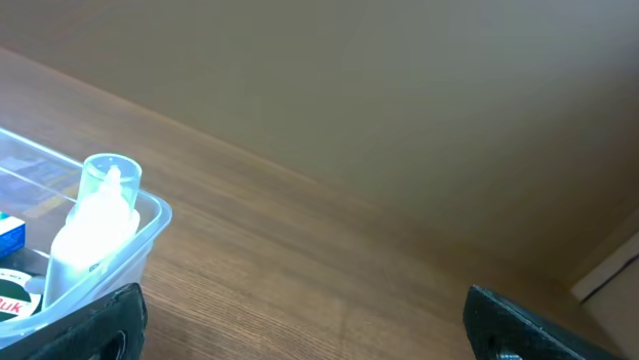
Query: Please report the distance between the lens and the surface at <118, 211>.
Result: It's 193 millimeters away.
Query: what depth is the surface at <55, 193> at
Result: Roughly 262 millimeters from the viewpoint.
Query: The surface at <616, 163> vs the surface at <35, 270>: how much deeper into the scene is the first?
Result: 295 millimeters.
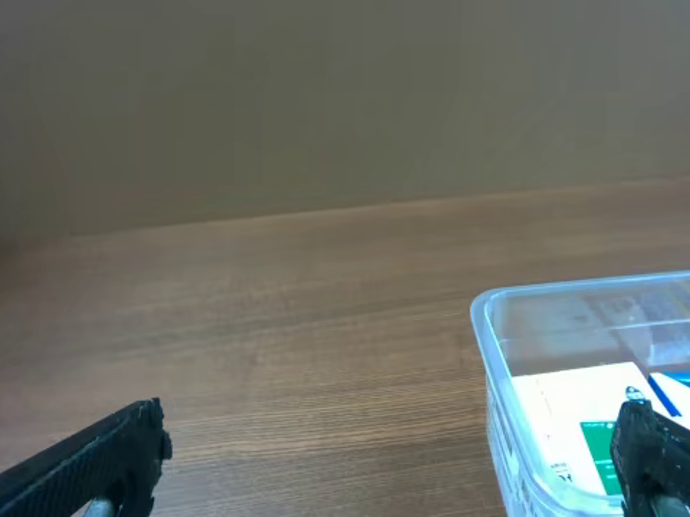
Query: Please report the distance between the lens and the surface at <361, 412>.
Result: It's 321 millimeters away.
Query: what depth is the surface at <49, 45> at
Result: Roughly 529 millimeters from the viewpoint.
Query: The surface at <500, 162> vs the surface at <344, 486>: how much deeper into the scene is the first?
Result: 313 millimeters.
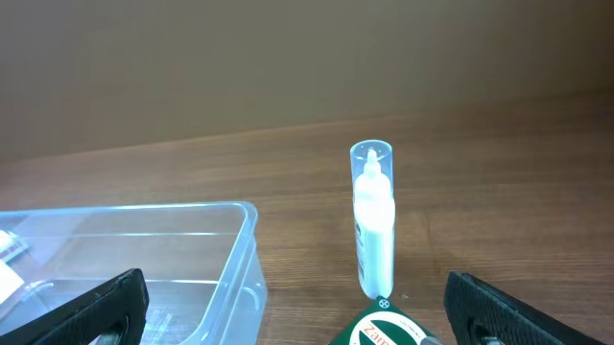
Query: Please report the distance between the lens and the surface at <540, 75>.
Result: It's 527 millimeters away.
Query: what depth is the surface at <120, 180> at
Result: Roughly 550 millimeters from the viewpoint.
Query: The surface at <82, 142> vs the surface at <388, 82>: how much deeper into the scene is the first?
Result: 122 millimeters.
